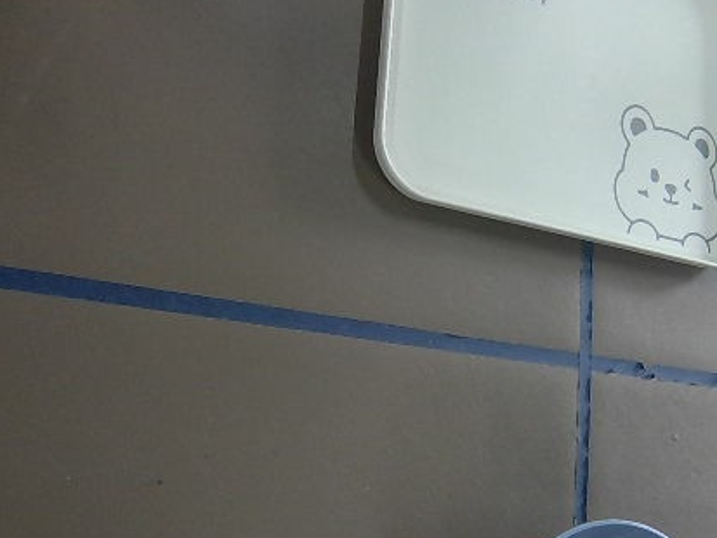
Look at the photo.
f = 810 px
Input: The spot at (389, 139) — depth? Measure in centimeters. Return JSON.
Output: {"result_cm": 44.6}
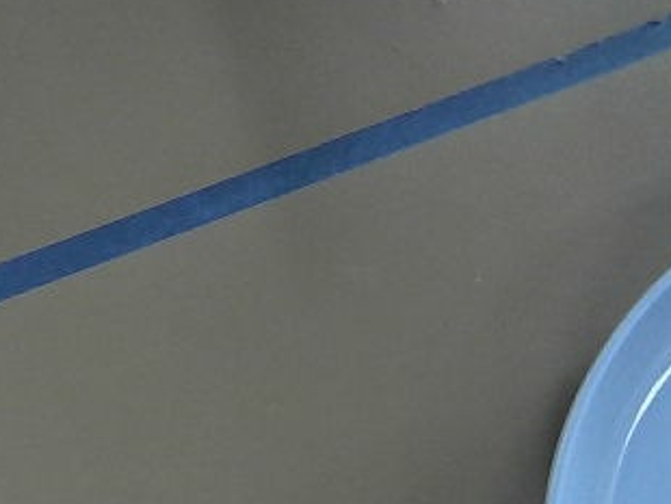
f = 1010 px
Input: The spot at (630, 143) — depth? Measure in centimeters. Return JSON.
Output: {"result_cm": 30.7}
